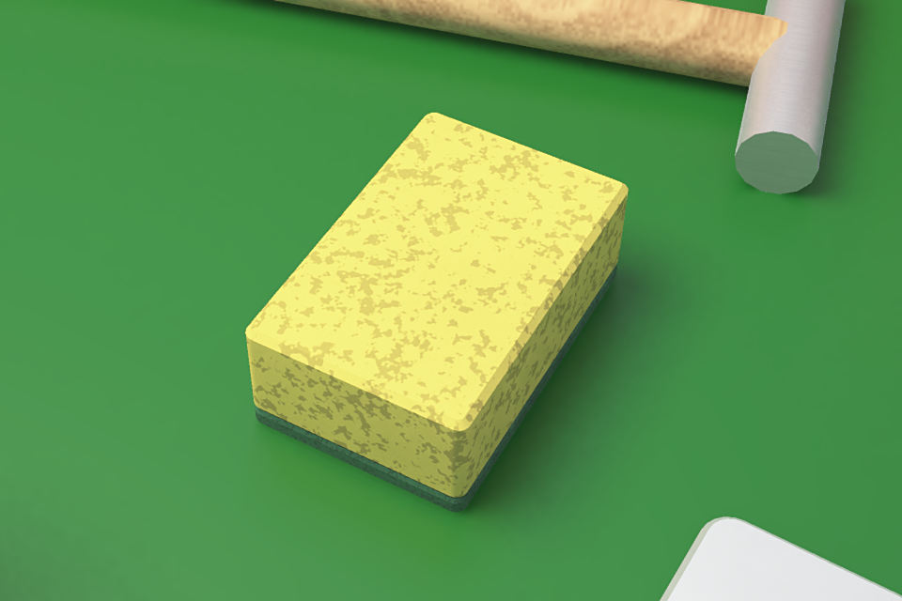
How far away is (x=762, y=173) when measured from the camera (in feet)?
1.685

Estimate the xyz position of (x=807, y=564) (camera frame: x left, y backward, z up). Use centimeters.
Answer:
(-9.3, -40.9, -6.9)

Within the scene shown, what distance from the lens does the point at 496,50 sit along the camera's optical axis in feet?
1.854

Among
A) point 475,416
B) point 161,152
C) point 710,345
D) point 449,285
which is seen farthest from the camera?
point 161,152

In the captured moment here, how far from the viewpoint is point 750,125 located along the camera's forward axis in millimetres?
509

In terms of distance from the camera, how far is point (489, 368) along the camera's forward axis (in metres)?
0.415

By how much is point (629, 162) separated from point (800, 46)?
0.070m

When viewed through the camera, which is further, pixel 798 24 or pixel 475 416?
pixel 798 24

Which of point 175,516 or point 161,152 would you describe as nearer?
point 175,516

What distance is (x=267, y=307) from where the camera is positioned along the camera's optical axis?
42.8cm

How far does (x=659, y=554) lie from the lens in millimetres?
424

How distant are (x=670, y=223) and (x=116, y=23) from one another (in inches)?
8.52

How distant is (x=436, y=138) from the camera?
0.474 metres

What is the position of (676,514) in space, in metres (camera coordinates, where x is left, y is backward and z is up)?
(-0.062, -0.433, -0.059)

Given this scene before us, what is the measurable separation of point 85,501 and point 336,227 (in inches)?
4.06

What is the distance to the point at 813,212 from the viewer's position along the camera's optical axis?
1.683 ft

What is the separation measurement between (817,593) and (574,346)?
109mm

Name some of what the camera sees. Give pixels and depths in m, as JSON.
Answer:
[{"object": "sponge", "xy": [437, 308], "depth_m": 0.429}]
